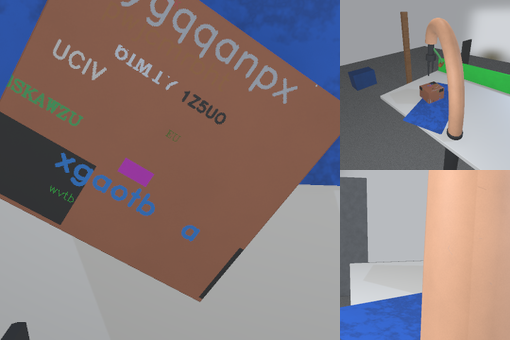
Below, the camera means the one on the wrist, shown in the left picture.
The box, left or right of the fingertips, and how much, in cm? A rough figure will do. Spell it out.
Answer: two centimetres to the left
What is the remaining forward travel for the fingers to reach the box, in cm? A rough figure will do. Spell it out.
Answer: twelve centimetres
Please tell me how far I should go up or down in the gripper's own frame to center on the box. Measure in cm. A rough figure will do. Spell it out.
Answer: one centimetre up
